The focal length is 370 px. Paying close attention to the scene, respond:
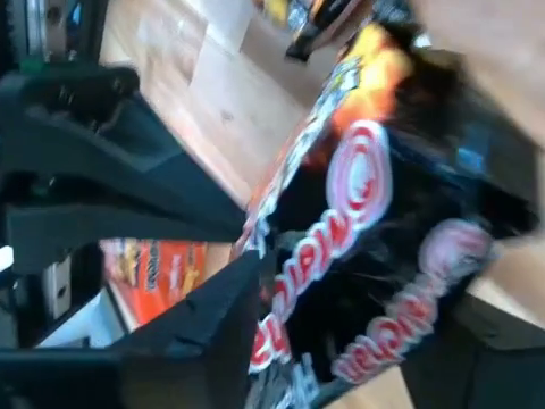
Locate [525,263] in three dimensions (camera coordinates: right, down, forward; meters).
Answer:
(0.082, 0.019, 0.116)

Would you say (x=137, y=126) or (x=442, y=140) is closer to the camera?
(x=442, y=140)

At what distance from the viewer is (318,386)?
87 mm

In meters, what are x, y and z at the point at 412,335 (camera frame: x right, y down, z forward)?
(0.028, 0.026, 0.071)

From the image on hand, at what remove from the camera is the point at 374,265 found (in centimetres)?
6.9

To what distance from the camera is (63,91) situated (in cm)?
11.8

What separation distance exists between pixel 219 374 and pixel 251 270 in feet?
0.094

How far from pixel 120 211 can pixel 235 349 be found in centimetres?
7.4

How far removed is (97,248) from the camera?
0.190 m

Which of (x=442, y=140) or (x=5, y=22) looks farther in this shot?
(x=5, y=22)

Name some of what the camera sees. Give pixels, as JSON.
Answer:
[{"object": "dark packet", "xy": [368, 228]}]

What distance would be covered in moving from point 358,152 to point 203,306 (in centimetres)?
4.2

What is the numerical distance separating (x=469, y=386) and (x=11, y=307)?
0.168m

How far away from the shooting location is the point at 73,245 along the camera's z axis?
138 millimetres

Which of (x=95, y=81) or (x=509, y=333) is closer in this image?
(x=509, y=333)

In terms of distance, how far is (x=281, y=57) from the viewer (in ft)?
0.623

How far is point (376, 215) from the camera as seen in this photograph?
0.067 meters

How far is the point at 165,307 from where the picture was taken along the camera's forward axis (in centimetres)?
26.2
